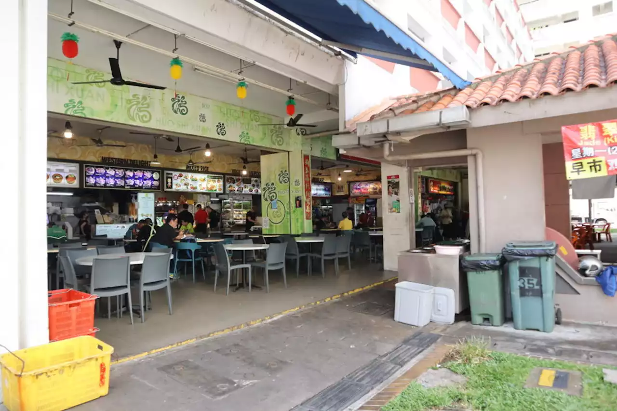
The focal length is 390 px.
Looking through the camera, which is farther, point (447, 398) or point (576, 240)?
point (576, 240)

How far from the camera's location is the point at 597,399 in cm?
293

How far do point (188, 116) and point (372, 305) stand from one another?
5.36 meters

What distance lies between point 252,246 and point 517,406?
190 inches

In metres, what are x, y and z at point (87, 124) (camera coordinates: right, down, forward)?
(-5.21, -1.92, 9.27)

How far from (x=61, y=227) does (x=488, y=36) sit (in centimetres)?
1515

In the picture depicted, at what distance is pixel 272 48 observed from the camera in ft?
19.8

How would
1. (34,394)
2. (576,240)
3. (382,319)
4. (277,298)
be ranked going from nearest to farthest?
(34,394), (382,319), (277,298), (576,240)

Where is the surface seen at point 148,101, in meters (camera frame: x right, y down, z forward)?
(-3.05, -1.98, 7.51)

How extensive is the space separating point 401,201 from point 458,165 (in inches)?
63.1

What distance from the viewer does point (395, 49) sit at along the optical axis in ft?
17.7

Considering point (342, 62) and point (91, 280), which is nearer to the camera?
point (91, 280)

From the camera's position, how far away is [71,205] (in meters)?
11.0

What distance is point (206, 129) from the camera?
8.61 meters

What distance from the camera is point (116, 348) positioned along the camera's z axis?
4195 mm

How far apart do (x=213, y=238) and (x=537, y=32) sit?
2378cm

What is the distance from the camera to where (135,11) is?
4.58 m

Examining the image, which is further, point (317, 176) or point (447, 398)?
point (317, 176)

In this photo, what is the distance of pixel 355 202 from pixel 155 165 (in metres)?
10.3

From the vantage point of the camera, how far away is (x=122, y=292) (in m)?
5.01

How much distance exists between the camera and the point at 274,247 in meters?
6.98

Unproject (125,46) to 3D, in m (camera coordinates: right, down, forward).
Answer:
(-2.87, -2.49, 6.16)

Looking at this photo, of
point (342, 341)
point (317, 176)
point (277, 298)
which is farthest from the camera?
point (317, 176)
